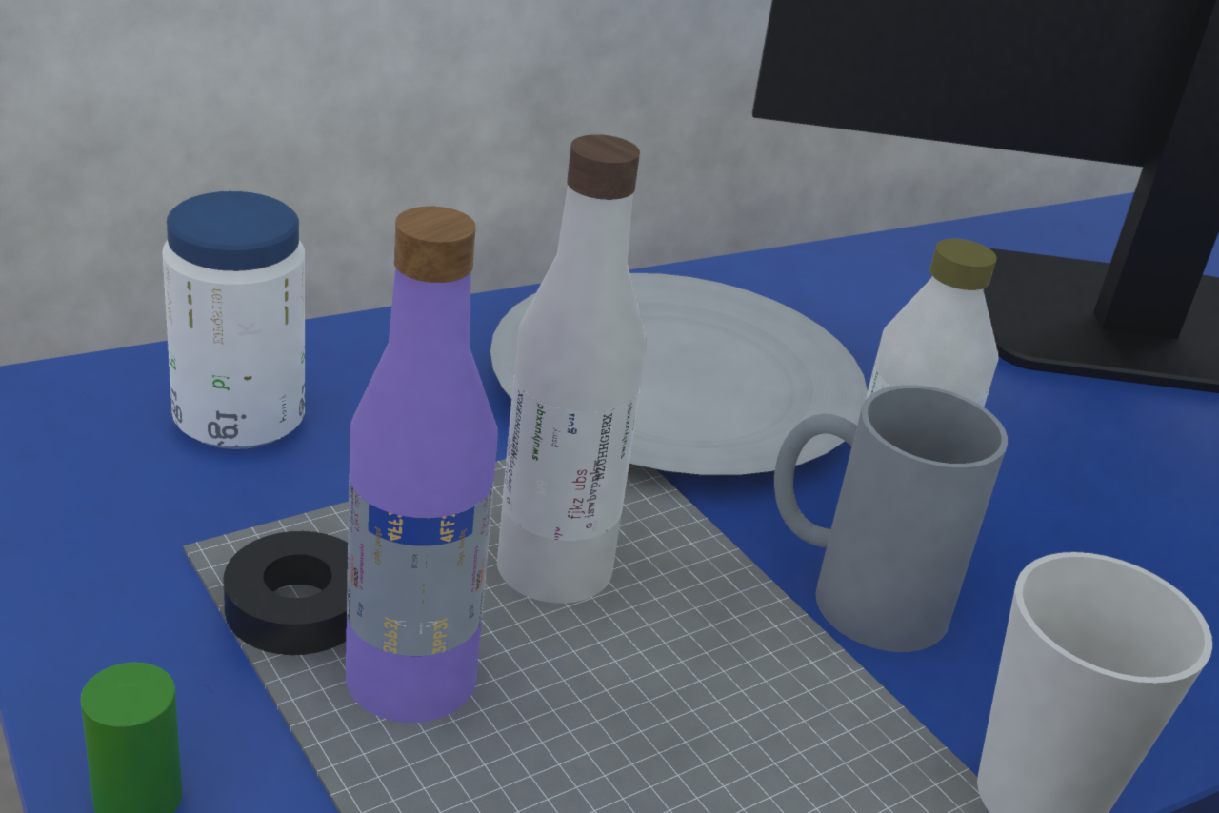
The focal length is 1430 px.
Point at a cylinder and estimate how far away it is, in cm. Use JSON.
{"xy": [132, 740], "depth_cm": 54.7}
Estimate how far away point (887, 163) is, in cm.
139.7
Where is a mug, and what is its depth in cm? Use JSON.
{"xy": [899, 511], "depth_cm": 67.5}
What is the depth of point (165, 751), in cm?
56.2
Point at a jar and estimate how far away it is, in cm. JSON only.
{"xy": [235, 318], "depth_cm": 74.5}
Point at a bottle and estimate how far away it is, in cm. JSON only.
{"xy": [421, 486], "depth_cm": 56.7}
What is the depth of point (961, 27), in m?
0.931
